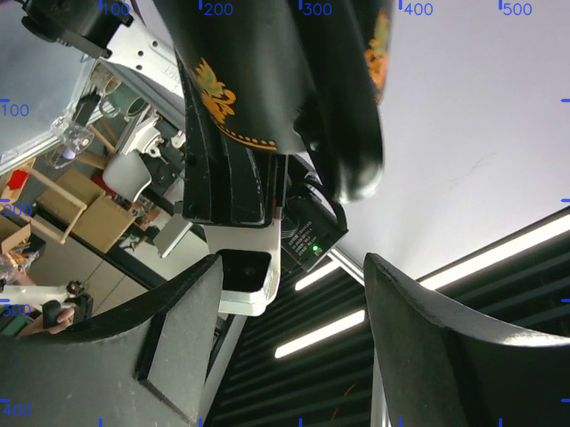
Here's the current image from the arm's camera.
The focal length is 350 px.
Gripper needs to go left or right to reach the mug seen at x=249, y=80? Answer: Left.
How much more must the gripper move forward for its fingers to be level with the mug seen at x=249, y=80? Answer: About 4.5 cm.
